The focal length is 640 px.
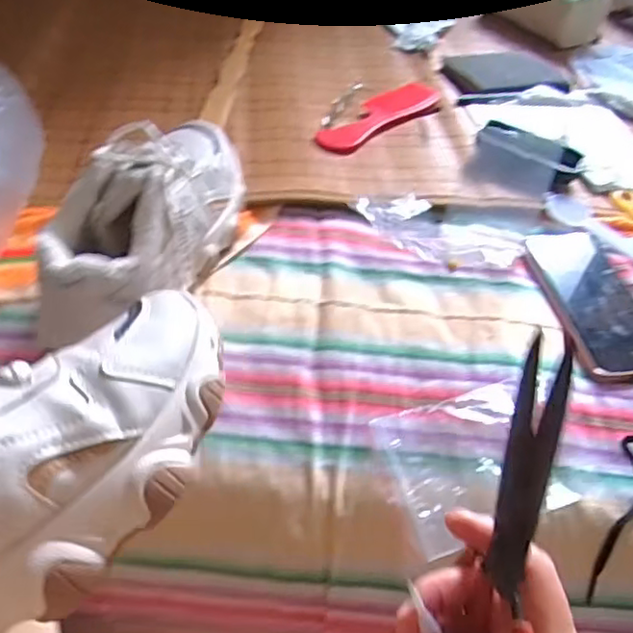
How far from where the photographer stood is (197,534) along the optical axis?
1.419ft

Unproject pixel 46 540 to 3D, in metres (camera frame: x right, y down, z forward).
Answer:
(-0.095, 0.078, 0.223)

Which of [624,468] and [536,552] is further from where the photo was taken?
[624,468]

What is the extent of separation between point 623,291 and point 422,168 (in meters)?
0.23

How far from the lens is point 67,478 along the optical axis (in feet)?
0.75

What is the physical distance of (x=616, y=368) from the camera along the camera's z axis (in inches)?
19.84

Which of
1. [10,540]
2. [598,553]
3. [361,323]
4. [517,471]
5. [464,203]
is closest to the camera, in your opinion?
[10,540]

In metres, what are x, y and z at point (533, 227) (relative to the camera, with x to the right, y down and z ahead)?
(0.213, -0.087, 0.626)

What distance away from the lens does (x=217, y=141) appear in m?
0.57

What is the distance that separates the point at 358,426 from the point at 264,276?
160mm

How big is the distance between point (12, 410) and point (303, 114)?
59.8cm

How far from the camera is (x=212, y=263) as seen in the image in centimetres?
53.8

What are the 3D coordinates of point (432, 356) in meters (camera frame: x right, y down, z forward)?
(0.092, 0.032, 0.503)

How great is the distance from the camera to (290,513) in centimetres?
43.4

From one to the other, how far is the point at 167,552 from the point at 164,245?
0.21m

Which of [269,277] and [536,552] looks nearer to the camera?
[536,552]

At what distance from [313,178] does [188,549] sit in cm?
37.0

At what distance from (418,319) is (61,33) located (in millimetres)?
709

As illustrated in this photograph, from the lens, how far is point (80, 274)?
402 millimetres

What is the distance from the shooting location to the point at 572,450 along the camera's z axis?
18.10 inches

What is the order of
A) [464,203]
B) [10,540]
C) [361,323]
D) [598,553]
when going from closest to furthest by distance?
[10,540]
[598,553]
[361,323]
[464,203]

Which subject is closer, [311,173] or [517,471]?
[517,471]

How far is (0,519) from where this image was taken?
0.21 metres
